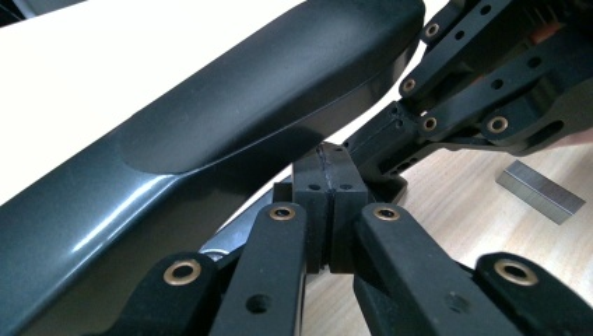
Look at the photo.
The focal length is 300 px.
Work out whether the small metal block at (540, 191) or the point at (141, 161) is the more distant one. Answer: the small metal block at (540, 191)
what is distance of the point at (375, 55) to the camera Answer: 78 mm
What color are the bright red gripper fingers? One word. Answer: Black
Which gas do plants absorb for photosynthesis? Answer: Carbon dioxide
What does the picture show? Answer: Black robot grippers are next to a large, smooth dark object, with a small metallic block on a light wood-look surface.
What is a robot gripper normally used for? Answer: It is used to grasp, hold and move objects.
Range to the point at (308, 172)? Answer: 86 mm
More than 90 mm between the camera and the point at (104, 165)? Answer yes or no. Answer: no
